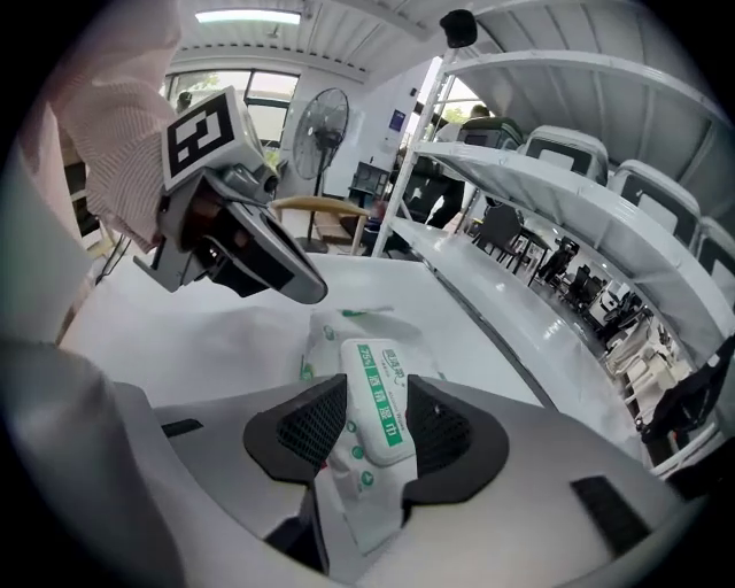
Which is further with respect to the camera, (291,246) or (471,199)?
(471,199)

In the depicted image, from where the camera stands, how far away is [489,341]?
28.3 centimetres

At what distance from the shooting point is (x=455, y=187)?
1.195m

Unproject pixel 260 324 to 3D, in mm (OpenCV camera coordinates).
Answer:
(-132, 35, 177)

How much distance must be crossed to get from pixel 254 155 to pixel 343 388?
195 millimetres

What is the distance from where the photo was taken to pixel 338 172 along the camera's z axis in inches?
116.80

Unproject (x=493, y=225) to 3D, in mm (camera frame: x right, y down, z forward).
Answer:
(1183, -681, 1465)

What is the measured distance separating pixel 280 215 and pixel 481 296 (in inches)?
26.73

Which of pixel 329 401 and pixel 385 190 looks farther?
pixel 385 190

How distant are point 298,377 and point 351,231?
3.892ft

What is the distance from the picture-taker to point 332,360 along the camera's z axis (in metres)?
0.132

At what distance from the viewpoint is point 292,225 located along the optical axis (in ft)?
6.622

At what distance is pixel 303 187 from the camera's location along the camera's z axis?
2636 mm

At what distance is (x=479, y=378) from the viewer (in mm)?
211

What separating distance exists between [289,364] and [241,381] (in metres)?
0.049

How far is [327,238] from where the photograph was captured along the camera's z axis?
6.161ft

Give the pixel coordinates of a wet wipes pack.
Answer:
(373, 396)
